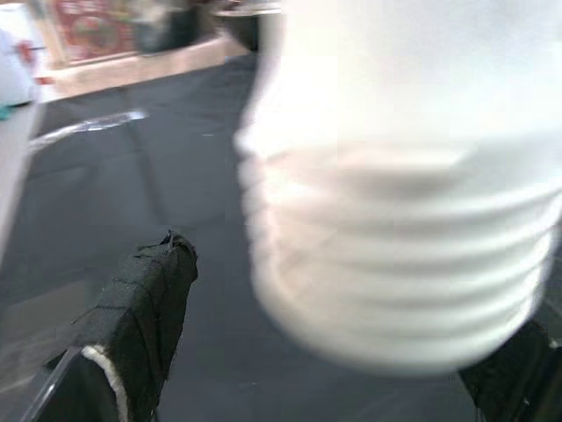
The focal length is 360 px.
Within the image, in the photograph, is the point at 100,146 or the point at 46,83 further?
the point at 46,83

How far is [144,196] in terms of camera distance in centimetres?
38.9

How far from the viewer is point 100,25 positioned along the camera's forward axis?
3.161ft

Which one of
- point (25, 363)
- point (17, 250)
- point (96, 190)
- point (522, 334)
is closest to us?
point (522, 334)

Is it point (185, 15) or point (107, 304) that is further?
point (185, 15)

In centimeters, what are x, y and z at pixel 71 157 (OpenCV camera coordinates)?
(-29.4, -7.8, 48.7)

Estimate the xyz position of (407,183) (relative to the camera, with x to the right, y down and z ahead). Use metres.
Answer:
(0.021, -0.005, 0.060)

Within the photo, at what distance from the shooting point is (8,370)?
9.37 inches

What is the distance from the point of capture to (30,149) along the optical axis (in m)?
0.528

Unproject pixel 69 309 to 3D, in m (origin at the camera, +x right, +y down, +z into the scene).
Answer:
(-0.166, 0.075, 0.274)

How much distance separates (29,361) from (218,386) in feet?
0.451

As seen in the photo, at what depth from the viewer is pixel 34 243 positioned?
347mm

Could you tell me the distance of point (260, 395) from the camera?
0.206 metres

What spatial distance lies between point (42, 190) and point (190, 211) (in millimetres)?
213

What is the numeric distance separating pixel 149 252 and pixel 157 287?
0.013 metres

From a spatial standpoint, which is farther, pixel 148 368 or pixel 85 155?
pixel 85 155

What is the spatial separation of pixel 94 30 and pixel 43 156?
64.9cm

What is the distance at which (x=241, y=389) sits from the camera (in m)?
0.210

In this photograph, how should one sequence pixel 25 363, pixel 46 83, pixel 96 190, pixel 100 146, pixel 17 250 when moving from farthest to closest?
1. pixel 46 83
2. pixel 100 146
3. pixel 96 190
4. pixel 17 250
5. pixel 25 363

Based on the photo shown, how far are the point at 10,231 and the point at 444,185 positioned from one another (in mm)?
442

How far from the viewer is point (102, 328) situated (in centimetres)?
6.1

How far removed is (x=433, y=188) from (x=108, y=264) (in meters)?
0.312

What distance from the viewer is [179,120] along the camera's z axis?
54.9 cm
